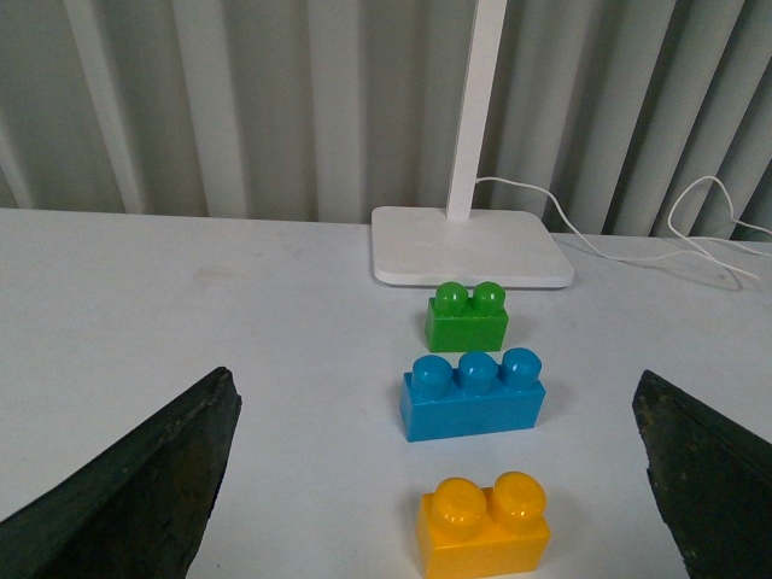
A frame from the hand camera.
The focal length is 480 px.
Q1. With 3.1 centimetres more along my pointing direction, would I still be short of the block seen at (483, 527)?
A1. Yes.

Q2. Is the block seen at (483, 527) to the gripper's left or to its right?
A2. Right.

